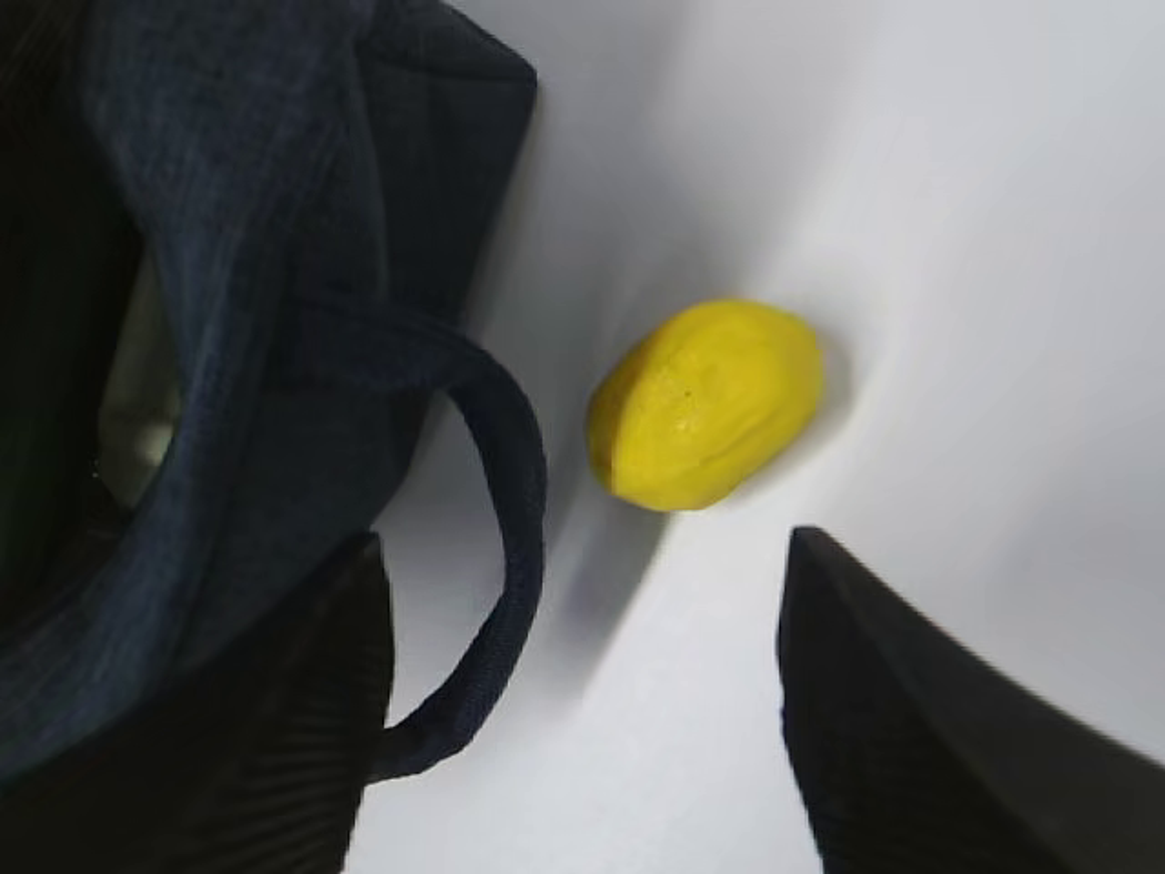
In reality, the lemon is five centimetres wide.
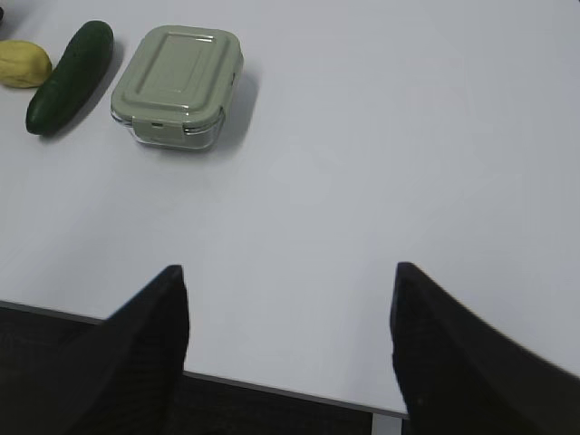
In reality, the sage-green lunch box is ten centimetres wide.
